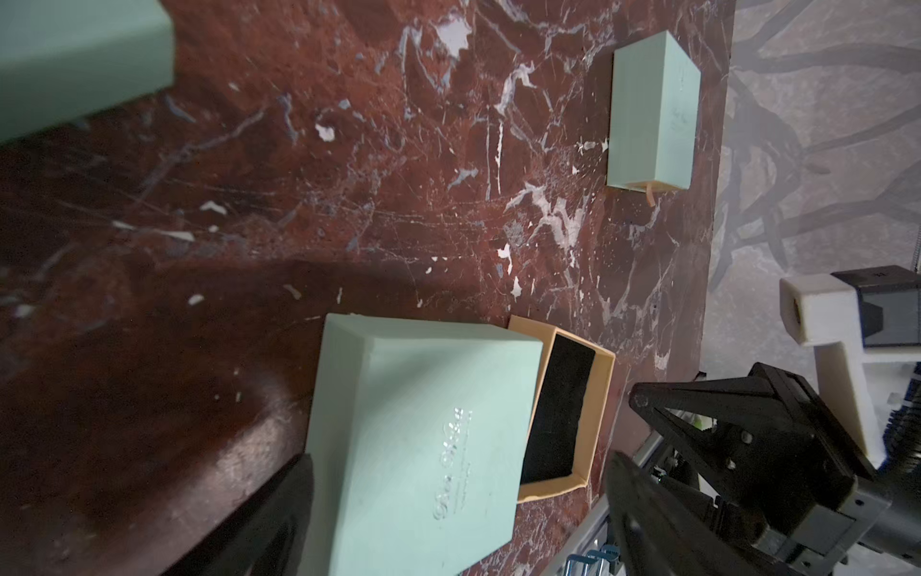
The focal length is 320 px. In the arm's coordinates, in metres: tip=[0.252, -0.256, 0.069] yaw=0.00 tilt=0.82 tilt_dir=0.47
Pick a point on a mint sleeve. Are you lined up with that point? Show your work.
Mint sleeve: pixel (424, 439)
Going straight down, the gripper lands at: (417, 439)
Gap right in the picture ~ 0.003 m
Gap up in the picture ~ -0.001 m
Picture right, in the arm's axes = (cos(yaw), sin(yaw)) = (cos(0.00), sin(0.00)) = (1.000, 0.000)
Picture up, in the arm's axes = (-sin(yaw), cos(yaw)) = (0.000, 1.000)
Move = gap right * picture right + gap up * picture up = 0.003 * (1.000, 0.000) + (-0.001) * (0.000, 1.000) = (0.003, -0.001) m
New position = tip + move = (0.252, -0.256) + (0.003, -0.001) = (0.255, -0.257) m
Distance to move = sqrt(0.003**2 + (-0.001)**2) = 0.003 m
Lined up (within 0.02 m)? 0.003 < 0.02, so yes
